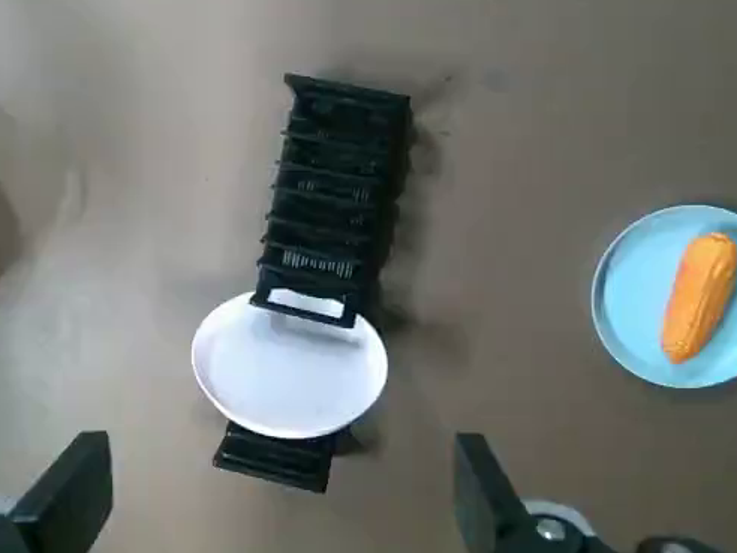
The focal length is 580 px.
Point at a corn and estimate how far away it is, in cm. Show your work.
Pixel: (707, 273)
Edges: (678, 362), (720, 234)
Span in pixels = √((720 − 678)² + (362 − 234)²) = 135 px
True span ≈ 13.3 cm
Depth = focal length × true span / span in pixels = 580 × 13.3 / 135 = 57.1 cm
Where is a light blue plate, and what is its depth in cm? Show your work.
Pixel: (637, 269)
Edges: (691, 206), (691, 387)
Span in pixels = 387 − 206 = 181 px
True span ≈ 18.5 cm
Depth = focal length × true span / span in pixels = 580 × 18.5 / 181 = 59.3 cm
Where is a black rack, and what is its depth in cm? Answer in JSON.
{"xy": [343, 161], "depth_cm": 58.6}
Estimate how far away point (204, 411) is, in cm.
66.5
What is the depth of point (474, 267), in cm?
61.0
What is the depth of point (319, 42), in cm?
60.4
